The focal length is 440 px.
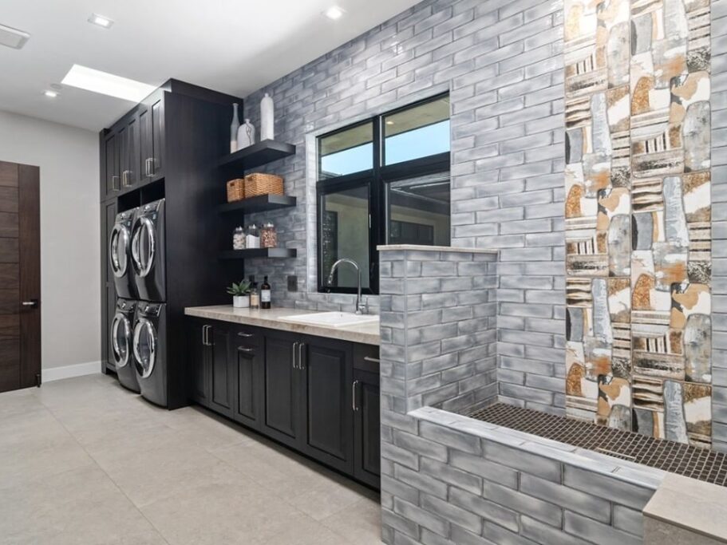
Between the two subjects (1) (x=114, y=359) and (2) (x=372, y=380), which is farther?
(1) (x=114, y=359)

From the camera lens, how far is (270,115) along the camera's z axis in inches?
148

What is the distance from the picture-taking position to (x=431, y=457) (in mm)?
1774

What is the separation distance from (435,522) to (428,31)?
2.65 metres

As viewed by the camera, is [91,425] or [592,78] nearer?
[592,78]

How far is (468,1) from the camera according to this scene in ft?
8.10

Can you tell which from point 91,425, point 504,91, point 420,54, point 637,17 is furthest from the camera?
point 91,425

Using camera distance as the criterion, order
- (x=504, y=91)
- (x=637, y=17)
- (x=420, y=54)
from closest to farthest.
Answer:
1. (x=637, y=17)
2. (x=504, y=91)
3. (x=420, y=54)

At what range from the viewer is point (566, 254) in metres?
2.10

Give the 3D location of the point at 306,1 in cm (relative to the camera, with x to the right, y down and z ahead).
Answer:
(-35, -170, 275)

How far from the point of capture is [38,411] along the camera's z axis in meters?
3.85

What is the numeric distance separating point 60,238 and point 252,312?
3.08 metres

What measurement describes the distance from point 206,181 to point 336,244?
1.48 metres

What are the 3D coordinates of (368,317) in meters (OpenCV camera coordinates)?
(0.03, 0.31, 2.98)

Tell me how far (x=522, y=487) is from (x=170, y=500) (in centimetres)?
181

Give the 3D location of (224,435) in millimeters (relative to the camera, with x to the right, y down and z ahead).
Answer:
(-1010, 1186, 3208)

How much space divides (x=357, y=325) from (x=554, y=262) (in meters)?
1.12

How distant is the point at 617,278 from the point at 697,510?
1129 mm

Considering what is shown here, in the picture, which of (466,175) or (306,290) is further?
(306,290)

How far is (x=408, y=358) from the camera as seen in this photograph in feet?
6.07

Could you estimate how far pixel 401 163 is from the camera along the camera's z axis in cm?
297

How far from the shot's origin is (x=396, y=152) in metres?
3.03

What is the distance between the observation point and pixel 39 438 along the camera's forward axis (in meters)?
3.21
